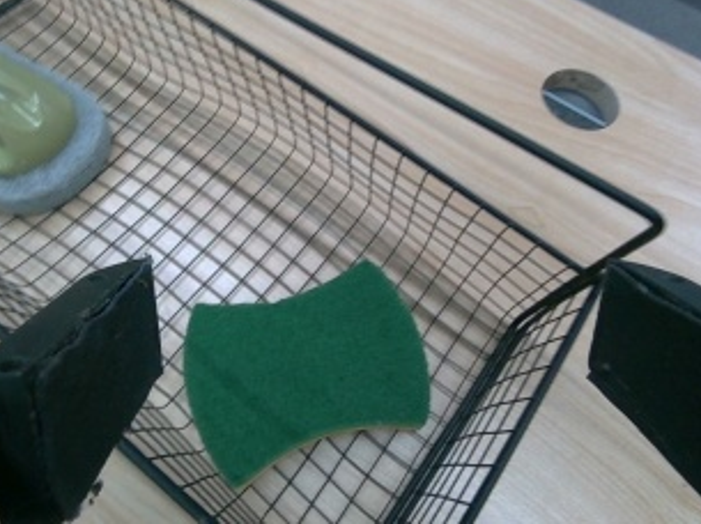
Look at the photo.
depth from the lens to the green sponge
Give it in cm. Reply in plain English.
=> It's about 21cm away.
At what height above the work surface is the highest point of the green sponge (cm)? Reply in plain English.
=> Its top is 3cm up.
